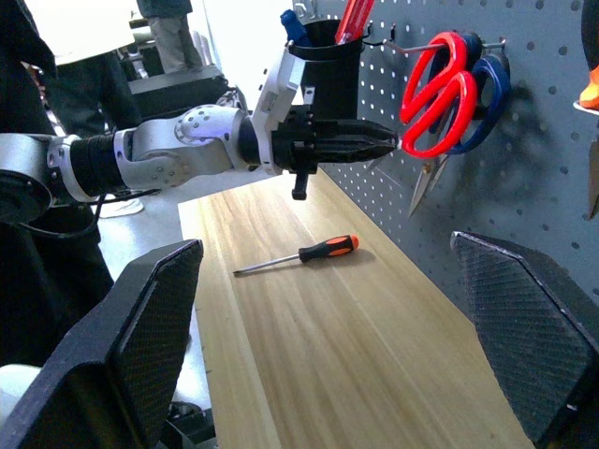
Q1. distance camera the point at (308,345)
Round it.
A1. 41 cm

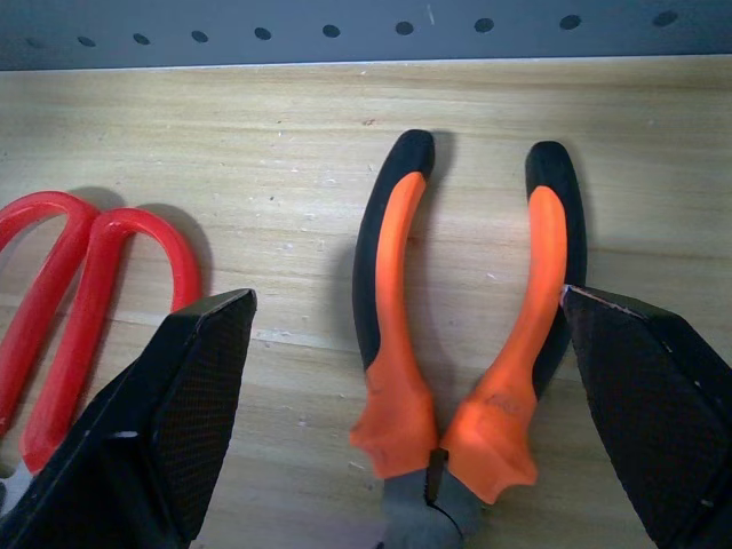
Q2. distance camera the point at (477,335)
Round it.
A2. 13 cm

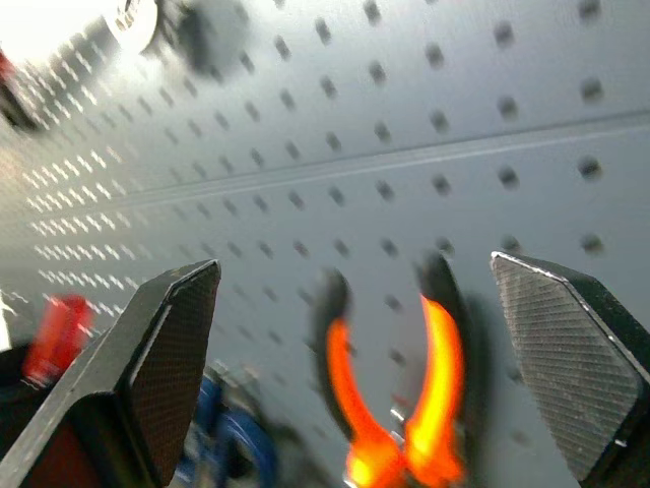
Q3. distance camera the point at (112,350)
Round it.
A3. 6 cm

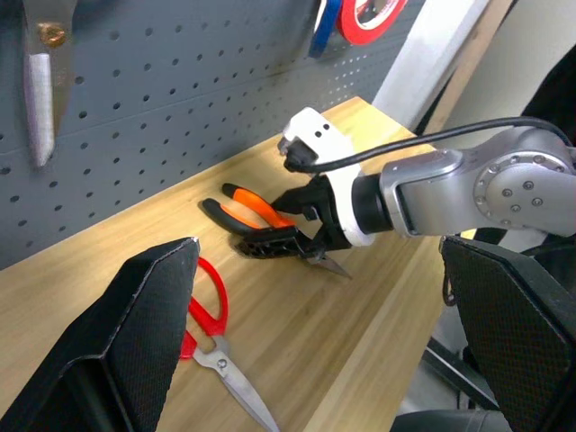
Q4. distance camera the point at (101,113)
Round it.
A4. 24 cm

